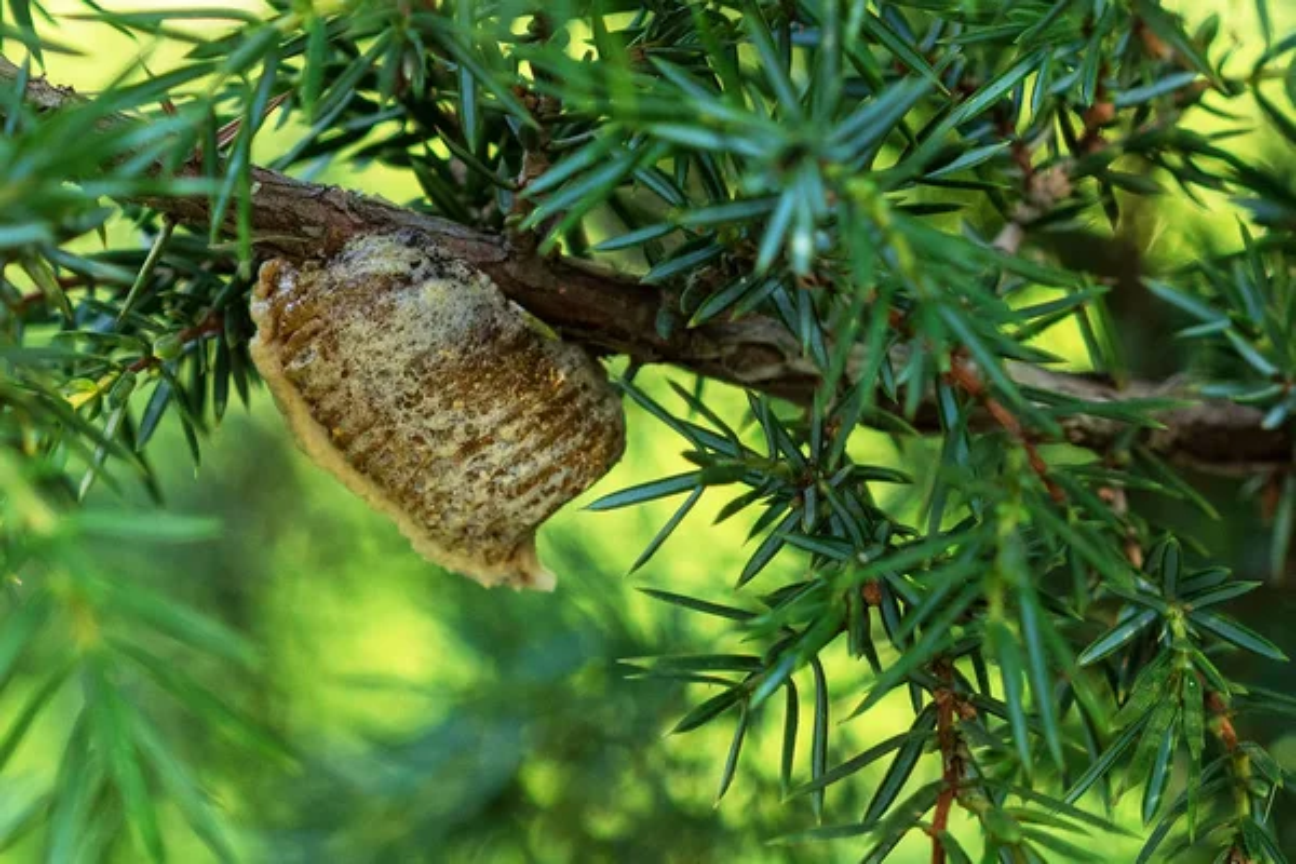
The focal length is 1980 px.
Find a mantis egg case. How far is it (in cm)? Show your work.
Pixel: (437, 400)
Endpoints: (268, 262), (562, 504)
Size in pixels = sqrt((562 - 268)^2 + (504 - 262)^2) = 381 px
True size ≈ 2.8 cm
Distance from the camera = focal length * true size / size in pixels = 1980 * 2.8 / 381 = 14.6 cm
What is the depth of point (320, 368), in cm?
14.3
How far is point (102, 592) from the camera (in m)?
0.10
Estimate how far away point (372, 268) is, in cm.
14.1
